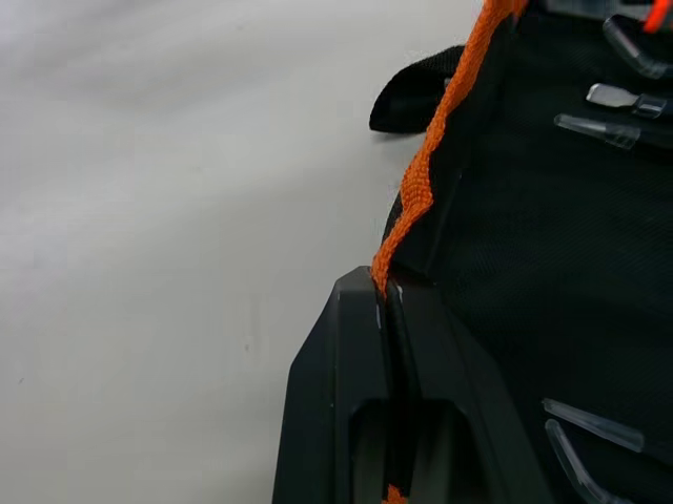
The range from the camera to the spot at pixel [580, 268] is 11.7 centimeters.
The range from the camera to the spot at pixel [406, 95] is 14.8 centimeters.
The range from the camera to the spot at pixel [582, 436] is 10.3 centimeters.
